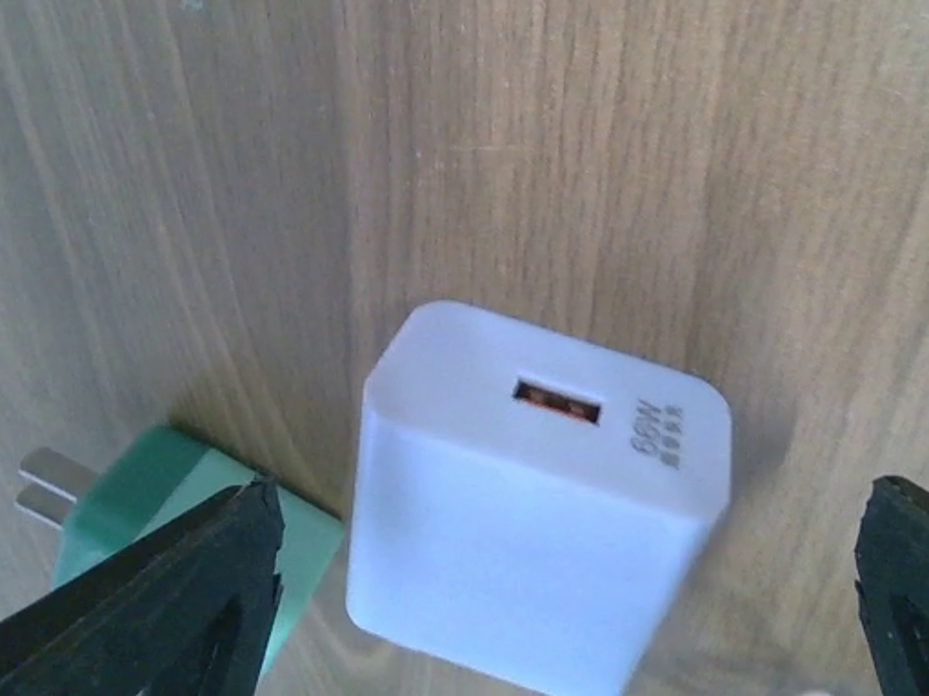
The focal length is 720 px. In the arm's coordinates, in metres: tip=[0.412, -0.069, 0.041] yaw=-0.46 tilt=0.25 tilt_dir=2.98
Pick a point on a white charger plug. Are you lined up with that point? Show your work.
White charger plug: at (540, 493)
Where the gripper would land: (566, 524)
Gap right in the picture ~ -0.003 m
Gap up in the picture ~ 0.008 m
Picture right, in the arm's axes = (cos(yaw), sin(yaw)) = (cos(-0.46), sin(-0.46)) = (0.896, -0.444)
Picture up, in the arm's axes = (-sin(yaw), cos(yaw)) = (0.444, 0.896)
Move = gap right * picture right + gap up * picture up = -0.003 * (0.896, -0.444) + 0.008 * (0.444, 0.896) = (0.001, 0.009) m
Target = tip + move = (0.412, -0.069) + (0.001, 0.009) = (0.413, -0.060) m
Length of the move = sqrt(0.001**2 + 0.009**2) = 0.009 m
Lined up (within 0.02 m)? 0.009 < 0.02, so yes
